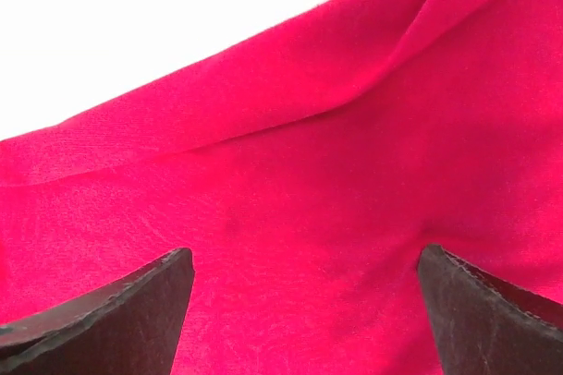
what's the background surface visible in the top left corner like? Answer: Plain white surface
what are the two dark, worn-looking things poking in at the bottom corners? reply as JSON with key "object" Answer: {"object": "gripper fingers"}
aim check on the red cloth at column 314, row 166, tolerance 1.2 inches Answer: yes
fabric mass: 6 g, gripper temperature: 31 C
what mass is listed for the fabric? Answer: 6 g
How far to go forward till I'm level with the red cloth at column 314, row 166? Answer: 1.1 inches
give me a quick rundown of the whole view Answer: A bright pinkish-red piece of fabric fills most of the frame, with a fold running diagonally across its upper part. A plain white area shows at the top left. Two dark gripper fingers reach in from the bottom left and bottom right corners.
